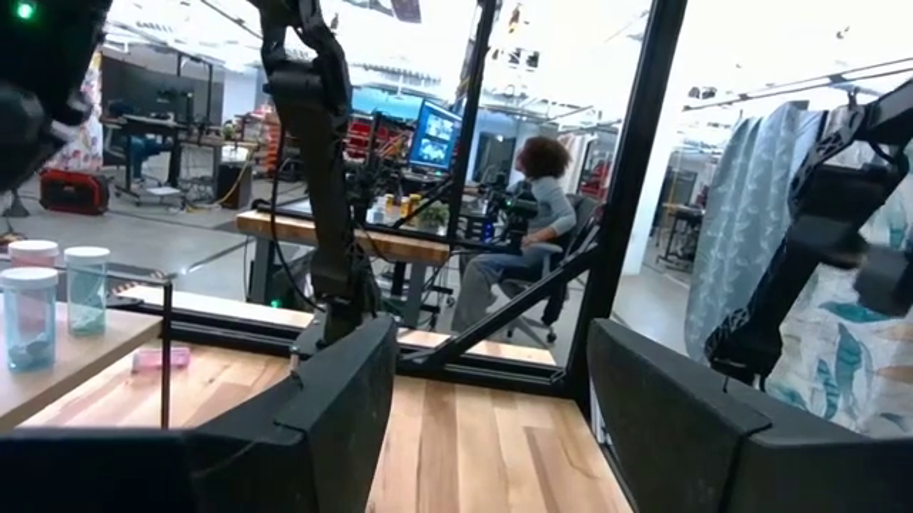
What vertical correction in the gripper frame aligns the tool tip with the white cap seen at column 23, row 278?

It's 0.050 meters down.

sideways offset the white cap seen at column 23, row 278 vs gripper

Just about 0.276 meters to the left.

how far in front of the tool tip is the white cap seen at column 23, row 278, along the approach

About 0.160 meters, forward only.

